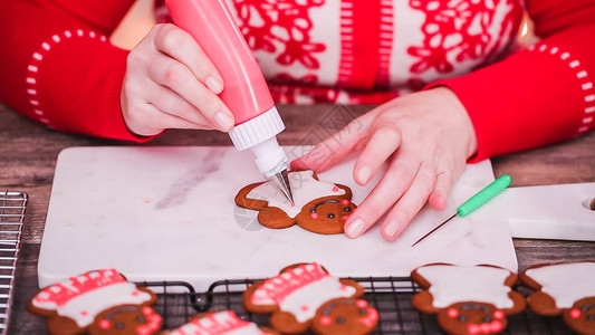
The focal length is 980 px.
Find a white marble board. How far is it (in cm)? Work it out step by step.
Location: (219, 233)
Edge pixels: (48, 210), (510, 240)
Span in pixels = sqrt((510 - 48)^2 + (240 - 210)^2) = 463 px
Physical span: about 39.5 cm
Depth = focal length * physical span / span in pixels = 980 * 39.5 / 463 = 83.6 cm
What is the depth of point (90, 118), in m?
0.932
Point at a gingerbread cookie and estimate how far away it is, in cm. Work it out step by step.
Location: (306, 206)
Edge pixels: (236, 199), (355, 207)
Span in pixels = sqrt((355 - 236)^2 + (207 - 199)^2) = 119 px
Physical span: about 10.5 cm
Depth = focal length * physical span / span in pixels = 980 * 10.5 / 119 = 86.5 cm
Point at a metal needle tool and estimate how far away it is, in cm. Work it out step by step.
Location: (476, 201)
Edge pixels: (411, 246), (510, 176)
Span in pixels = sqrt((510 - 411)^2 + (246 - 176)^2) = 121 px
Physical span: about 10.7 cm
Depth = focal length * physical span / span in pixels = 980 * 10.7 / 121 = 86.7 cm
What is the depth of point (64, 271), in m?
0.790
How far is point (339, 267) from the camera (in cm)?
79.7
